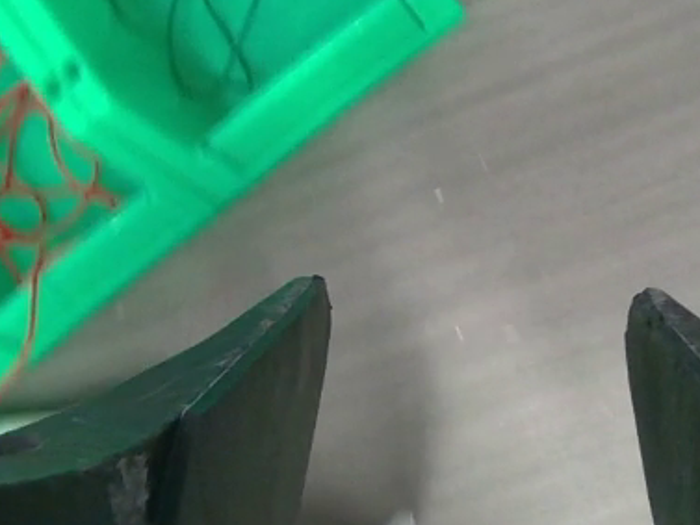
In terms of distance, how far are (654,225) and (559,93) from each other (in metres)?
0.07

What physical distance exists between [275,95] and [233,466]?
0.21m

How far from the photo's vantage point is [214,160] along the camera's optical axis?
0.31 meters

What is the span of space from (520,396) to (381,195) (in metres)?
0.10

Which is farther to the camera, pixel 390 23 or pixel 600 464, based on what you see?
pixel 600 464

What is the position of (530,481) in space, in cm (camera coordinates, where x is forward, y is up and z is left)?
(33.6, -9.2, -7.6)

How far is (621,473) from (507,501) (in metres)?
0.05

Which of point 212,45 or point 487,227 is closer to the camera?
point 487,227

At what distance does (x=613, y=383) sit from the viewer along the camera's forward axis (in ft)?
1.05

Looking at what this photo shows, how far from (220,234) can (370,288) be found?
0.07 metres

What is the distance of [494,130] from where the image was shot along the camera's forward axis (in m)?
0.32

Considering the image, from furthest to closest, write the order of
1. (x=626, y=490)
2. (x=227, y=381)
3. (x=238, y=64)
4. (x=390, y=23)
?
(x=238, y=64) > (x=626, y=490) > (x=390, y=23) > (x=227, y=381)

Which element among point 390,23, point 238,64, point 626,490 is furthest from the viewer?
point 238,64

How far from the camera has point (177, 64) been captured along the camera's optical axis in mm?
343

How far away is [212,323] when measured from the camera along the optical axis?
1.212 ft

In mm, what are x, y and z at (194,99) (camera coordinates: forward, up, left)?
(338, 67, 62)

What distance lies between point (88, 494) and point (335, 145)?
0.28 metres

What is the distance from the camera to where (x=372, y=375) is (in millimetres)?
351

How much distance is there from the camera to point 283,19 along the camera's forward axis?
339mm

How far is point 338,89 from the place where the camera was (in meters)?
0.30

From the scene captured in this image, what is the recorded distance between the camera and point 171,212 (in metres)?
0.32

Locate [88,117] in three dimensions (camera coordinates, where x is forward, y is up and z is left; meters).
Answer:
(0.283, 0.049, 0.085)

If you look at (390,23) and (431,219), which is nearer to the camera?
(390,23)
